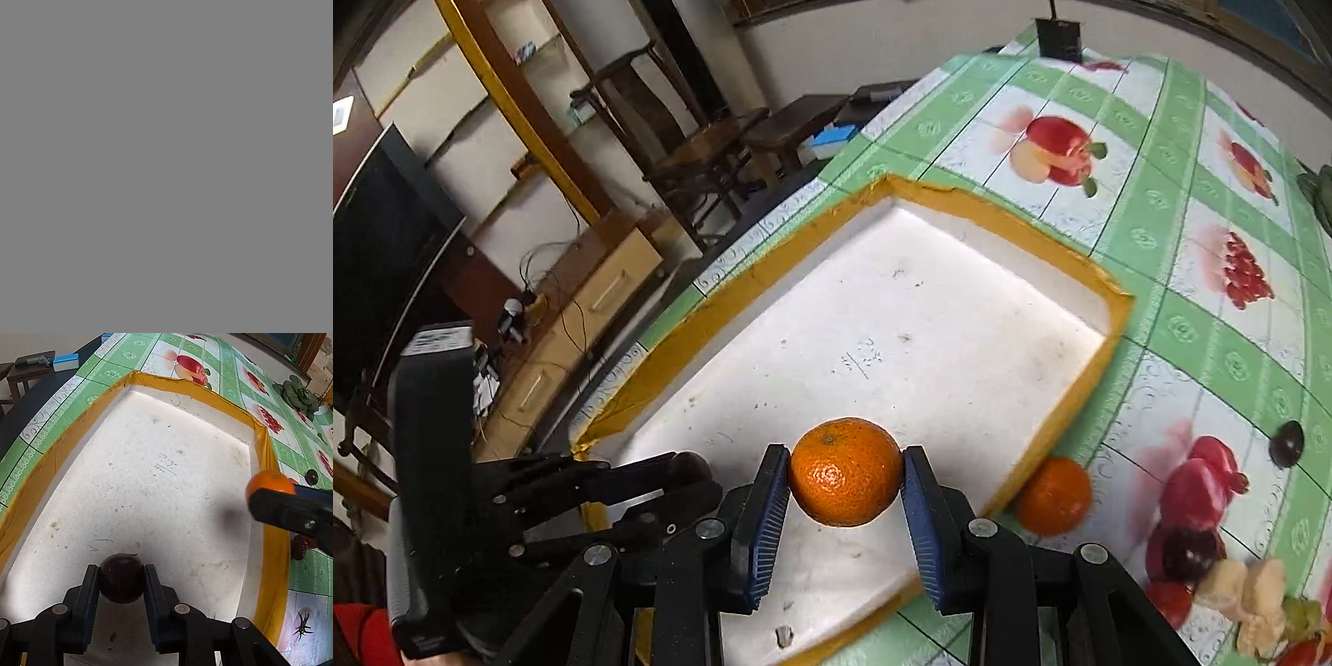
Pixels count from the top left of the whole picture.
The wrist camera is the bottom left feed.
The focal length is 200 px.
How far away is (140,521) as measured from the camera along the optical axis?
0.516ft

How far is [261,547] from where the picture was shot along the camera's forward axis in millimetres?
168

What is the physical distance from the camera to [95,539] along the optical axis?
138mm

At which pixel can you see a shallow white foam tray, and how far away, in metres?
(196, 460), 0.211 metres

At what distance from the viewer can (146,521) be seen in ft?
0.522

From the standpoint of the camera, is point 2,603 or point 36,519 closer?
point 2,603

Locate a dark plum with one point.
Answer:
(121, 577)

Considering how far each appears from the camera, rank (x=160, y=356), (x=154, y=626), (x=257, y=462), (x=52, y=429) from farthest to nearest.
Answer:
(x=160, y=356), (x=257, y=462), (x=52, y=429), (x=154, y=626)

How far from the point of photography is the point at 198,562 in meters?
0.157

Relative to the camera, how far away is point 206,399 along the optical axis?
23.0 centimetres

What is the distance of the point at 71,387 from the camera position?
198 millimetres

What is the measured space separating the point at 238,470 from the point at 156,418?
11.3 cm

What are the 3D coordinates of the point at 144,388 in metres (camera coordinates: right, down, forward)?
(-0.022, -0.144, 0.234)

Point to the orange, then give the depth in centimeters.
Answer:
(270, 482), 11.0 centimeters

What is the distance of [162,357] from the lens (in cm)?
28.9

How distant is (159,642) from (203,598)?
0.089 meters

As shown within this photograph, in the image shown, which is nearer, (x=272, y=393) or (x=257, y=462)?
(x=257, y=462)

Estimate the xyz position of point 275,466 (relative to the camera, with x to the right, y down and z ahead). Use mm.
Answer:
(121, -38, 196)

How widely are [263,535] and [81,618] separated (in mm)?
165

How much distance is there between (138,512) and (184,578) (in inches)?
2.50
